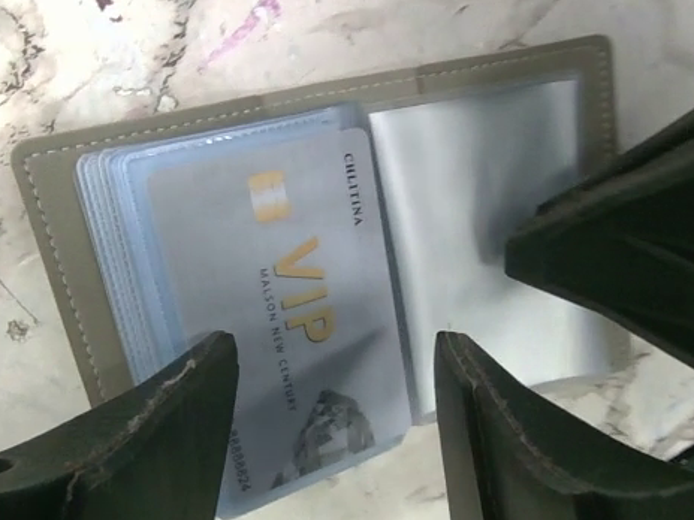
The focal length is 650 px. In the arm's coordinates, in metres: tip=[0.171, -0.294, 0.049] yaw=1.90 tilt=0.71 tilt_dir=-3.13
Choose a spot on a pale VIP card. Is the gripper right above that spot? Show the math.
Pale VIP card: at (268, 226)
Going straight down, the gripper lands at: (321, 323)
Gap right in the picture ~ -0.013 m
Gap up in the picture ~ 0.026 m
Picture right, in the arm's axes = (cos(yaw), sin(yaw)) = (cos(1.90), sin(1.90)) = (-0.323, 0.946)
Picture up, in the arm's axes = (-sin(yaw), cos(yaw)) = (-0.946, -0.323)
Move = gap right * picture right + gap up * picture up = -0.013 * (-0.323, 0.946) + 0.026 * (-0.946, -0.323) = (-0.020, -0.021) m
Goal = tip + move = (0.171, -0.294) + (-0.020, -0.021) = (0.151, -0.315) m
Distance to move = sqrt((-0.020)**2 + (-0.021)**2) = 0.029 m
Lined up (within 0.02 m)? 0.029 >= 0.02, so no
